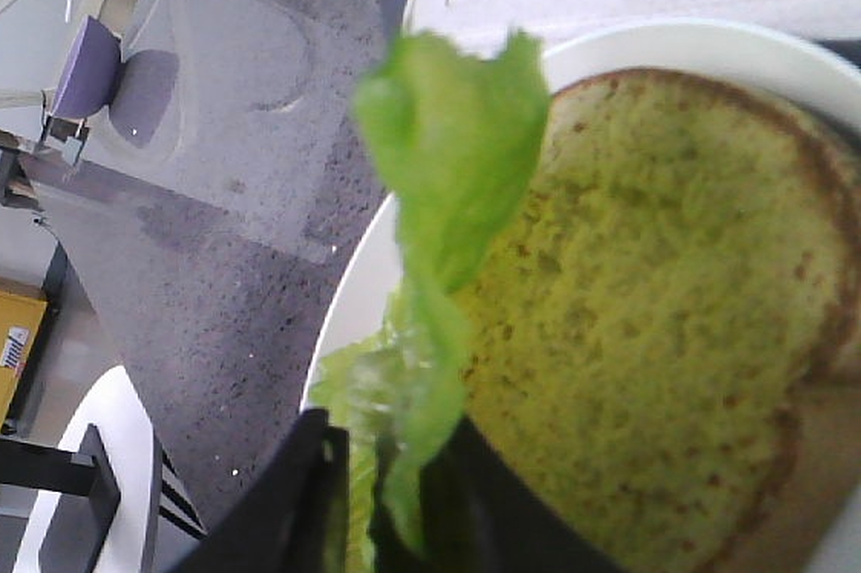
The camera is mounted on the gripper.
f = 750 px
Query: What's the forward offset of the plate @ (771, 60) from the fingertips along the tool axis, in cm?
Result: 4.1 centimeters
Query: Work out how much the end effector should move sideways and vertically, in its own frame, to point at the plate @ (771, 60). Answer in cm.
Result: Right 6.9 centimeters, up 5.5 centimeters
